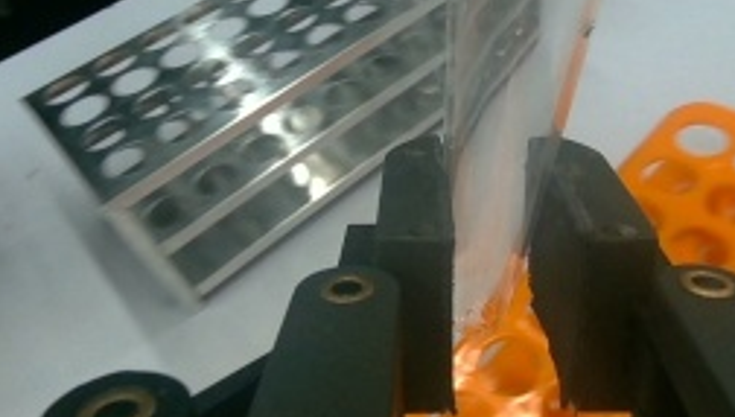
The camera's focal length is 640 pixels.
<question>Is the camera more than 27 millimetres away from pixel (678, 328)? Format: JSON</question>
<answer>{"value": true}</answer>
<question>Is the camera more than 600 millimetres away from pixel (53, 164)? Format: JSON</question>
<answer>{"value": false}</answer>
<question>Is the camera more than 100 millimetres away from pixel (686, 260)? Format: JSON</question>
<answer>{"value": true}</answer>
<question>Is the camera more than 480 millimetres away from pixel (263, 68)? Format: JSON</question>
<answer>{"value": false}</answer>
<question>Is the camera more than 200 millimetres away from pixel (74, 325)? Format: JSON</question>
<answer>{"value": true}</answer>
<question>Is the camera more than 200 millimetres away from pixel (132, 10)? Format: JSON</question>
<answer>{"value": true}</answer>
